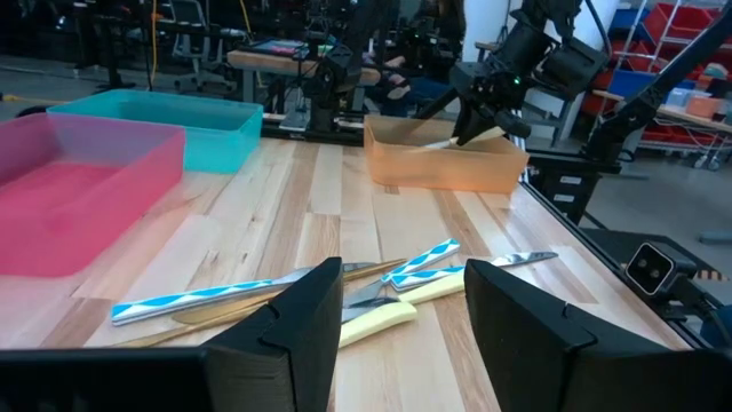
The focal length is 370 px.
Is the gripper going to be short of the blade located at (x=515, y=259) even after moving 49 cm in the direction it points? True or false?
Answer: False
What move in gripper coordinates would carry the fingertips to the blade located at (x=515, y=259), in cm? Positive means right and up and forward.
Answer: (+15.3, -14.0, +27.7)
